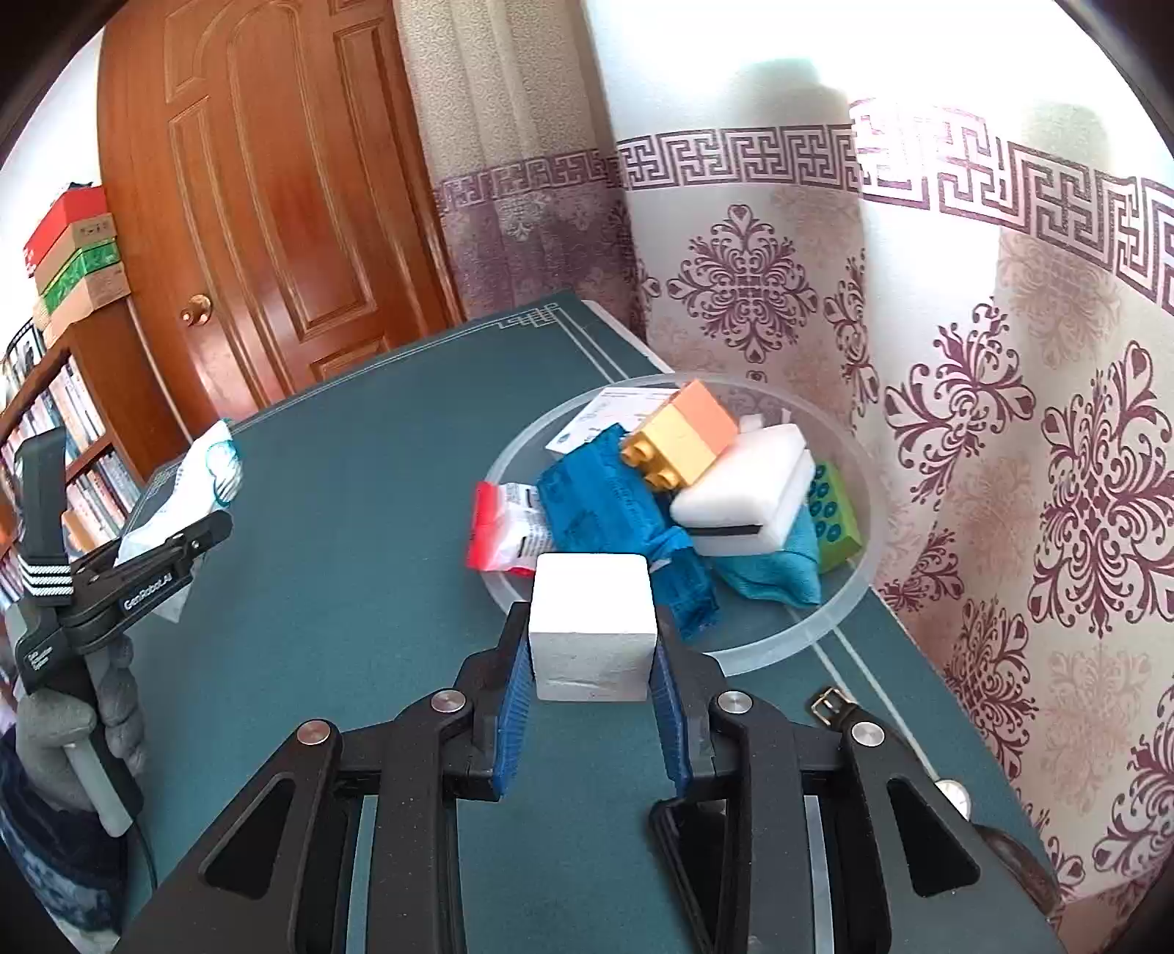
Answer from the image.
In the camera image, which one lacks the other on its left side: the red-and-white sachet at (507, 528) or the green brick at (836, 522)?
The red-and-white sachet.
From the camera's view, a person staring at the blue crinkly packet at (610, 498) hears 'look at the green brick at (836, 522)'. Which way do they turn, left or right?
Right.
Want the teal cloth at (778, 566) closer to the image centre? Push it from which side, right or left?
Right.
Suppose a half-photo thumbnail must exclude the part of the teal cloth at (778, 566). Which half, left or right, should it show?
Left.
